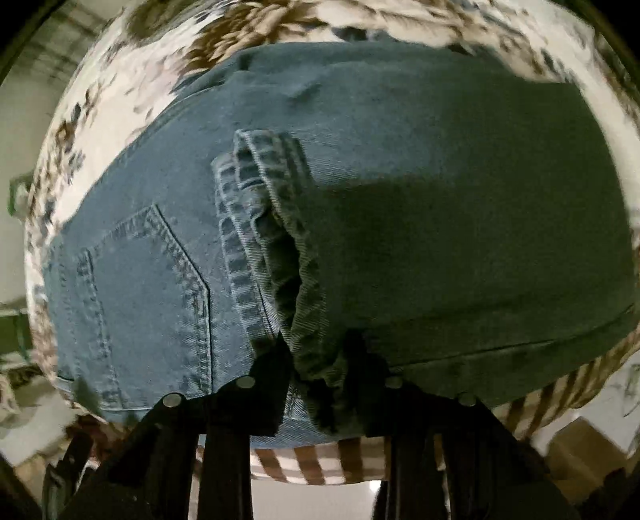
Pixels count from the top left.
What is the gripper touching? The folded denim
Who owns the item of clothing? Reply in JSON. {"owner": null, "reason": "can't tell from the photo"}
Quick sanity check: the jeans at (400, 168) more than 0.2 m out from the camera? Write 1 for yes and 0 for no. 0
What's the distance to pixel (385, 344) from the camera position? Pixel (385, 344) sits about 0.108 m away.
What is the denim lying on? The denim is lying on a patterned fabric surface.
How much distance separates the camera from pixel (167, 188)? About 0.143 m from the camera.
